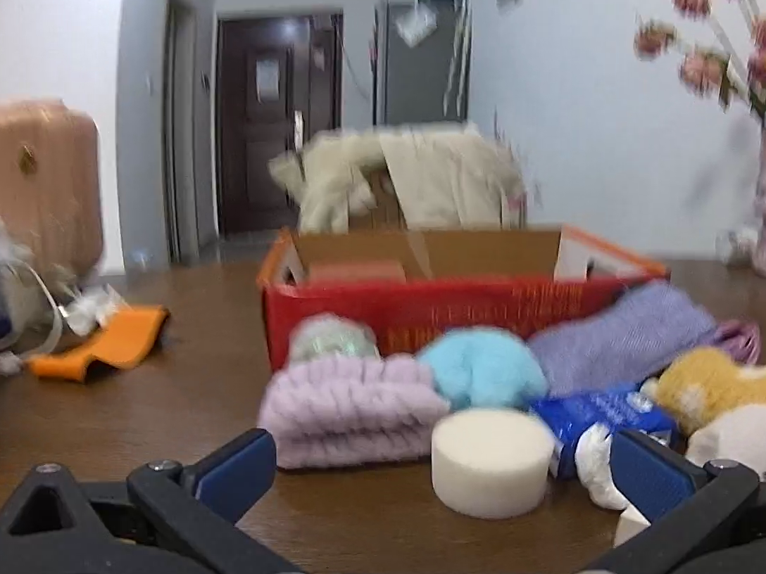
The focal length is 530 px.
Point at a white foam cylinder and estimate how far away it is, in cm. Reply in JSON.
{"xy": [491, 465], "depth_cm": 23.1}
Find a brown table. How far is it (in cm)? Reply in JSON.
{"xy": [166, 398], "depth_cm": 33.3}
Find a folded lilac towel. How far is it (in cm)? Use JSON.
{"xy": [349, 419], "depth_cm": 26.2}
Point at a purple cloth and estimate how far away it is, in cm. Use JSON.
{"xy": [624, 338], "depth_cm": 34.2}
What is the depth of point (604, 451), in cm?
24.0
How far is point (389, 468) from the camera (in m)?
0.276
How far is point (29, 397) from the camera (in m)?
0.307
